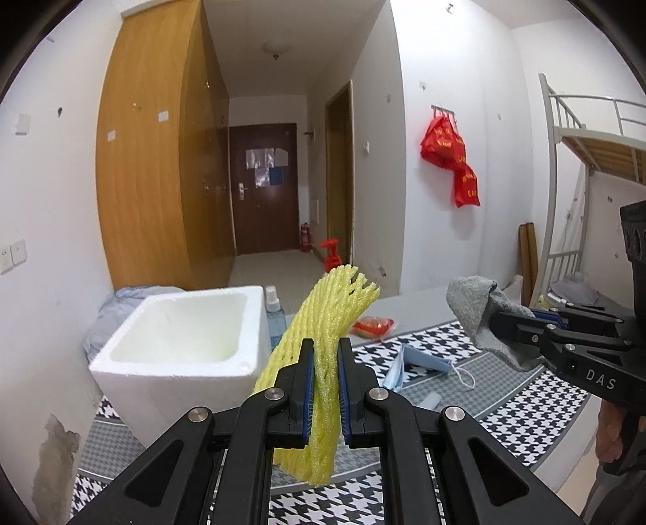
Is pixel column 242, row 356 or pixel column 444, row 254 the nearer one? pixel column 242, row 356
Report the depth value at pixel column 306, row 328. (in cm) Leave out the unit. 11.9
For pixel column 449, row 97 and pixel column 244, row 327, whose distance to the camera is larger? pixel column 449, row 97
Please determine whether pixel column 275, row 182 is closer to the camera than pixel column 146, row 157. Return a boolean. False
